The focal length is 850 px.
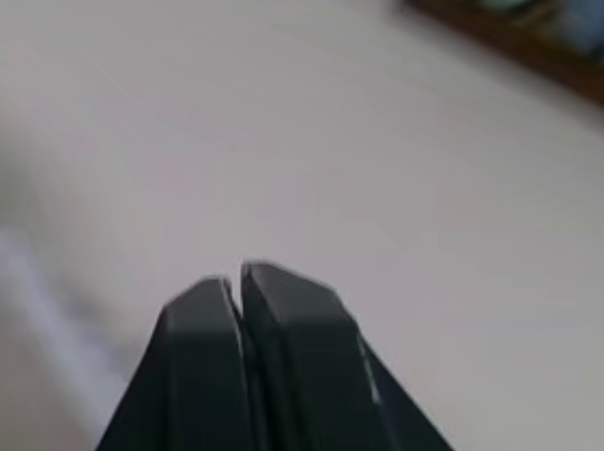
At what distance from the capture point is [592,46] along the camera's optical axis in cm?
42.7

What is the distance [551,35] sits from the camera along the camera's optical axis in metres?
0.438

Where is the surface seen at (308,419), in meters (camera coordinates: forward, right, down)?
(0.067, 0.000, 0.015)

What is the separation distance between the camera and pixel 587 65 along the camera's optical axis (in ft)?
1.378

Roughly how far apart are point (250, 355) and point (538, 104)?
365 mm

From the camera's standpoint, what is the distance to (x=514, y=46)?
438 millimetres

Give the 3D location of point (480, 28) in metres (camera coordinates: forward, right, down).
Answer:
(0.450, 0.088, -0.099)

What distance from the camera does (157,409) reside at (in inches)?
2.82

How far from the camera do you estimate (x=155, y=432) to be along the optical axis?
69 millimetres

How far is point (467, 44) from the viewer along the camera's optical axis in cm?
46.0

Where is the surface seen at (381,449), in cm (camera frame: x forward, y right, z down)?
(6.6, 0.6, 1.7)

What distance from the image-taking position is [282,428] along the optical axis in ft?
0.228

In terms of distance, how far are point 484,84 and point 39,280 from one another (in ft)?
0.857

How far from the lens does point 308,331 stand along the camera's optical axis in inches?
3.04
